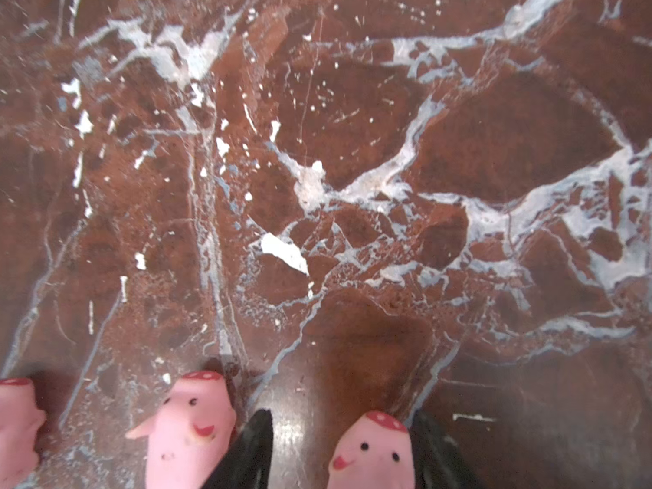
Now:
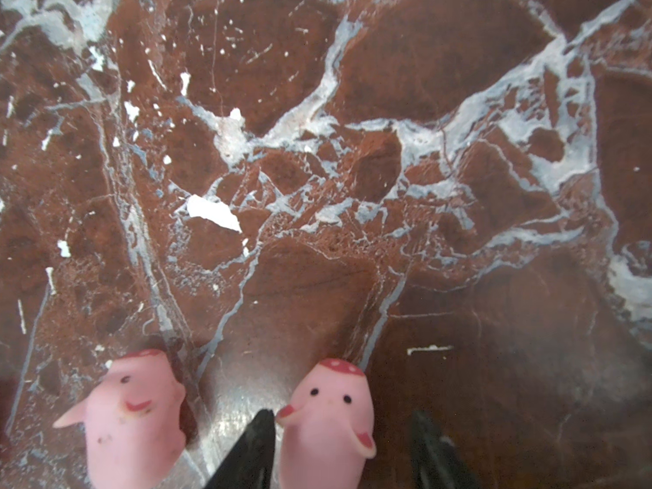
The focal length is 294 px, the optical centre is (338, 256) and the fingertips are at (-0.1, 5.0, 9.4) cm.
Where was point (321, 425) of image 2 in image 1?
[372, 482]
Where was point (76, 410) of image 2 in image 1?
[145, 423]
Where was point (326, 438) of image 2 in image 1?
out of view
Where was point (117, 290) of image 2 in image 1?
[184, 308]
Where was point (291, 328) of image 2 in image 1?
[344, 374]
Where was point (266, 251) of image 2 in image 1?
[330, 297]
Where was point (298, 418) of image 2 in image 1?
[349, 471]
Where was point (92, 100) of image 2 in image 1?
[187, 131]
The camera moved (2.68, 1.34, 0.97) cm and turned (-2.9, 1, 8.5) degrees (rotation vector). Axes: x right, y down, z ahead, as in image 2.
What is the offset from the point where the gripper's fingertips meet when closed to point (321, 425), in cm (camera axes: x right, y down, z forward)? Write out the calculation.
In image 1: (372, 482)
Lens distortion: small
Corrected for the turn = (372, 482) rotated by (2.9, -1, -8.5) degrees = (396, 452)
Disparity in x = 396 − 321 = 75 px
Pixels from centre = 396 − 338 = 58 px
Depth = (focal length × move right − pixels from centre × move ahead) / disparity = (294 × 2.68 − 58 × 0.97) / 75 = (787.92 − 56.26) / 75 = 731.66 / 75 = 9.8 cm
Right of the camera ≈ -0.5 cm
Down from the camera ≈ 5.3 cm
Offset = (right, down, depth) − fingertips = (-0.5, 5.3, 9.8) − (-0.1, 5.0, 9.4) = (-0.4, 0.3, 0.4) cm
Between the fingers? yes
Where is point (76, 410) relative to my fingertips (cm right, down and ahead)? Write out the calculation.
In image 1: (145, 423)
Lens distortion: small
Corrected for the turn = (145, 423) rotated by (2.9, -1, -8.5) degrees = (169, 432)
Disparity in x = 169 − 76 = 93 px
Pixels from centre = 169 − 338 = -169 px
Depth = (focal length × move right − pixels from centre × move ahead) / disparity = (294 × 2.68 − (-169) × 0.97) / 93 = (787.92 − (-163.93)) / 93 = 951.85 / 93 = 10.2 cm
Right of the camera ≈ -9.1 cm
Down from the camera ≈ 5.0 cm
Offset = (right, down, depth) − fingertips = (-9.1, 5.0, 10.2) − (-0.1, 5.0, 9.4) = (-9.0, 0.0, 0.8) cm
Between the fingers? no
